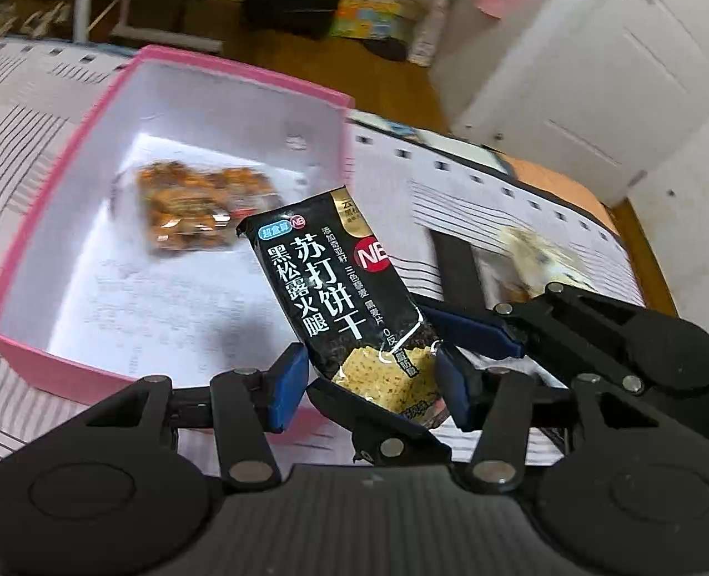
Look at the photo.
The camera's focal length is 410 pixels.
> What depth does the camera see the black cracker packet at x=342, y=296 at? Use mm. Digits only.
161
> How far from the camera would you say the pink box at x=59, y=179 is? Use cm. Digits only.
20.7
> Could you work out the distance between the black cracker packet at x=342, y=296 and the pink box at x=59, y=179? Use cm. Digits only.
20.0
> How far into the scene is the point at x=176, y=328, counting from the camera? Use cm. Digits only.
28.9
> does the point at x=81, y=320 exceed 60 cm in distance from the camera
No.
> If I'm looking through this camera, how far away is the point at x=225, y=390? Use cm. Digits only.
9.5
